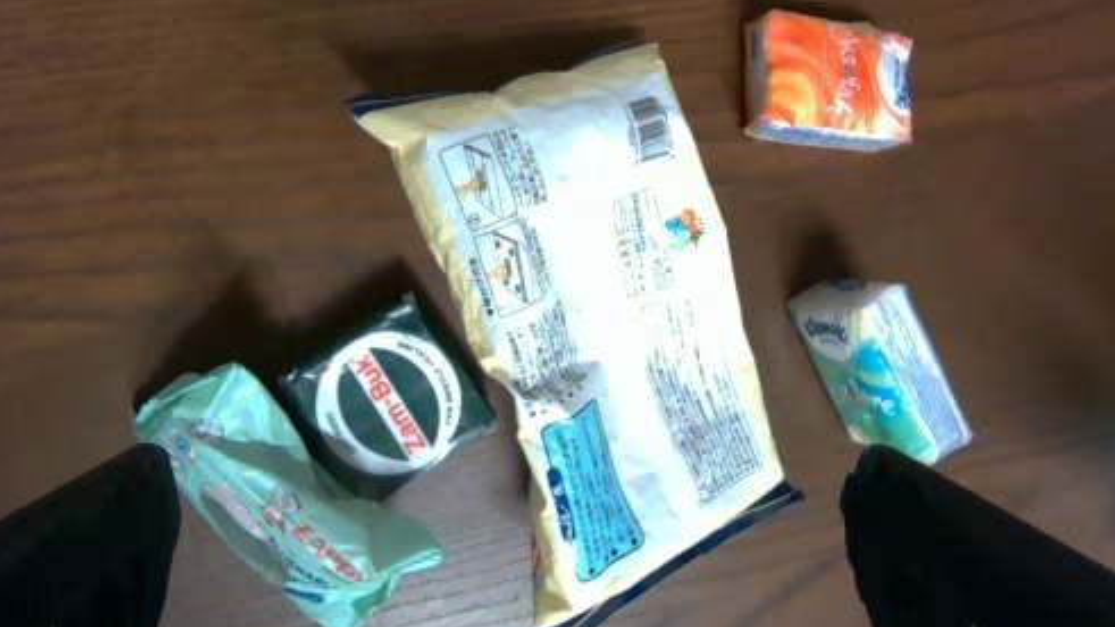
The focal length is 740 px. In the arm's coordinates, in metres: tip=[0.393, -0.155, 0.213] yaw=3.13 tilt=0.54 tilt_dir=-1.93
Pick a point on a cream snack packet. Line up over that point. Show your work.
Cream snack packet: pixel (552, 173)
Where the gripper would land: (399, 339)
Error right in the picture ≈ 0.051 m
Error up in the picture ≈ 0.063 m
Picture right, in the arm's axes = (cos(yaw), sin(yaw)) = (cos(3.13), sin(3.13)) = (-1.000, 0.012)
Picture up, in the arm's axes = (-sin(yaw), cos(yaw)) = (-0.012, -1.000)
Move = error right * picture right + error up * picture up = 0.051 * (-1.000, 0.012) + 0.063 * (-0.012, -1.000) = (-0.052, -0.062) m
Goal = tip + move = (0.393, -0.155) + (-0.052, -0.062) = (0.341, -0.217) m
Length of the move = sqrt((-0.052)^2 + (-0.062)^2) = 0.081 m
Lined up to begin with (within 0.02 m)? 0.081 >= 0.02, so no
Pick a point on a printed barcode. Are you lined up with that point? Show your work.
Printed barcode: pixel (648, 114)
Where the gripper would land: (399, 339)
Error right in the picture ≈ 0.091 m
Error up in the picture ≈ 0.088 m
Picture right, in the arm's axes = (cos(yaw), sin(yaw)) = (cos(3.13), sin(3.13)) = (-1.000, 0.012)
Picture up, in the arm's axes = (-sin(yaw), cos(yaw)) = (-0.012, -1.000)
Move = error right * picture right + error up * picture up = 0.091 * (-1.000, 0.012) + 0.088 * (-0.012, -1.000) = (-0.092, -0.087) m
Goal = tip + move = (0.393, -0.155) + (-0.092, -0.087) = (0.301, -0.242) m
Length of the move = sqrt((-0.092)^2 + (-0.087)^2) = 0.127 m
Lined up (within 0.02 m)? 0.127 >= 0.02, so no
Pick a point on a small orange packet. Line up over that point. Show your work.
Small orange packet: pixel (825, 67)
Where the gripper would land: (399, 339)
Error right in the picture ≈ 0.176 m
Error up in the picture ≈ 0.115 m
Picture right, in the arm's axes = (cos(yaw), sin(yaw)) = (cos(3.13), sin(3.13)) = (-1.000, 0.012)
Picture up, in the arm's axes = (-sin(yaw), cos(yaw)) = (-0.012, -1.000)
Move = error right * picture right + error up * picture up = 0.176 * (-1.000, 0.012) + 0.115 * (-0.012, -1.000) = (-0.177, -0.113) m
Goal = tip + move = (0.393, -0.155) + (-0.177, -0.113) = (0.216, -0.268) m
Length of the move = sqrt((-0.177)^2 + (-0.113)^2) = 0.210 m
Lined up to begin with (within 0.02 m)? 0.210 >= 0.02, so no
